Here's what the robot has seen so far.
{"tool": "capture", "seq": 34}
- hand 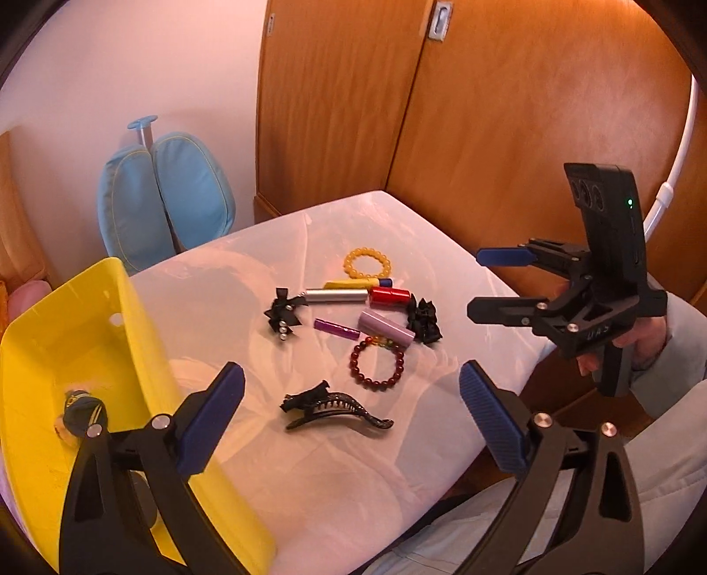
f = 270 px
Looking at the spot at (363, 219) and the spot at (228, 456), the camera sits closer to the spot at (228, 456).
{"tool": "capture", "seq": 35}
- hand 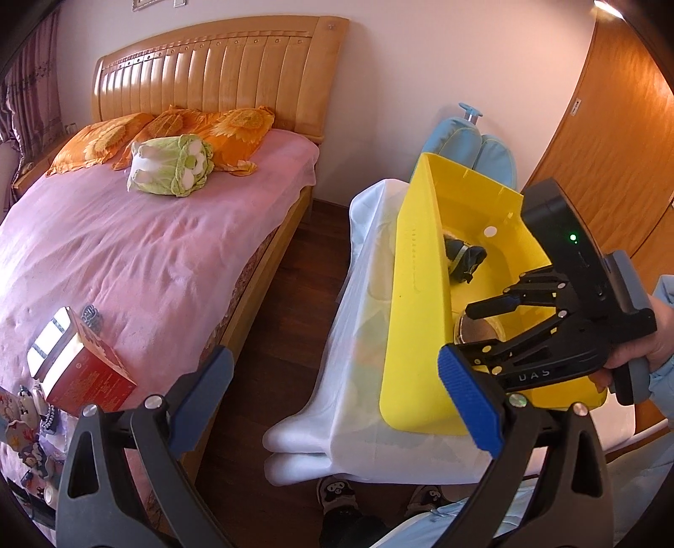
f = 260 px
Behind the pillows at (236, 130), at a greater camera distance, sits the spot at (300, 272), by 16.2in.
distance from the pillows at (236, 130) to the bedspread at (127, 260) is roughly 23.8in
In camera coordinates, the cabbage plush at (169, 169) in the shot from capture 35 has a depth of 24.1in.
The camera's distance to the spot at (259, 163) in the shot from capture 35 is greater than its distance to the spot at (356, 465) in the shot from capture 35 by 25.2in.
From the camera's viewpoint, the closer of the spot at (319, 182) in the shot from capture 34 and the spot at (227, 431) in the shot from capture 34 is the spot at (227, 431) in the shot from capture 34.
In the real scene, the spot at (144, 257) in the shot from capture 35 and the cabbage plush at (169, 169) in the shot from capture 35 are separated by 11.2in, point to point.
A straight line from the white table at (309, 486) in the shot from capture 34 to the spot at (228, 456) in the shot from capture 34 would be 3.4in long.
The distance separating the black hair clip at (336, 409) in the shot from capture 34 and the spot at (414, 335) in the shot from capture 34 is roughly 5.4in.
